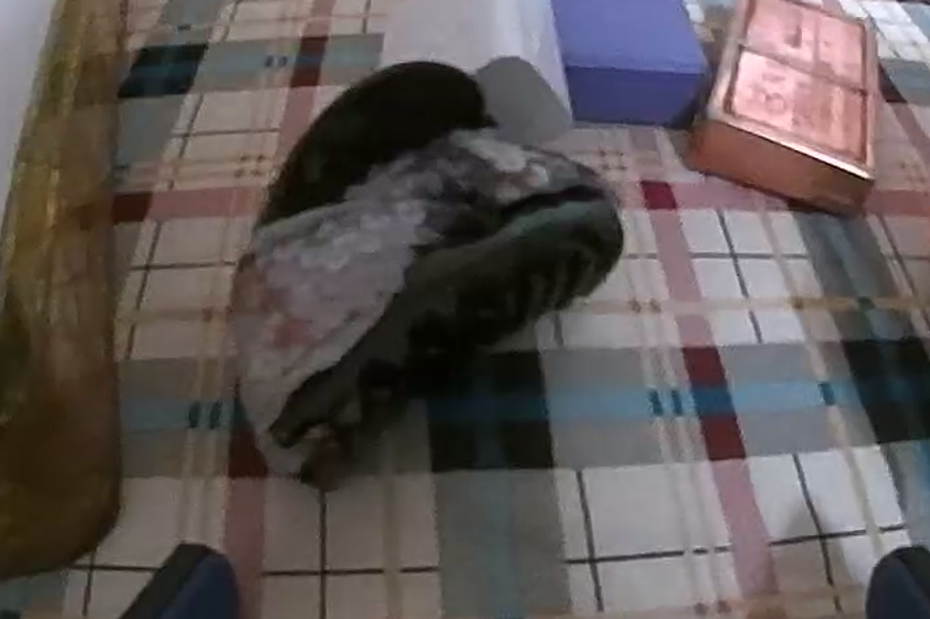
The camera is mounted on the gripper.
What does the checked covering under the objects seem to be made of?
It seems to be made of cloth.

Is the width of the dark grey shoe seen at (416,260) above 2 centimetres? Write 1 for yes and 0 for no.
1

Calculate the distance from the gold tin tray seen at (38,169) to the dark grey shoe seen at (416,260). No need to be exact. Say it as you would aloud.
Six centimetres

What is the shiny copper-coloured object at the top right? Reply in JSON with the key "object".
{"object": "box"}

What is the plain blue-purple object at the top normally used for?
It looks like a box, which is normally used for holding or storing things.

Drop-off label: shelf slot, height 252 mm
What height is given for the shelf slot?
The height given for the shelf slot is 252 mm.

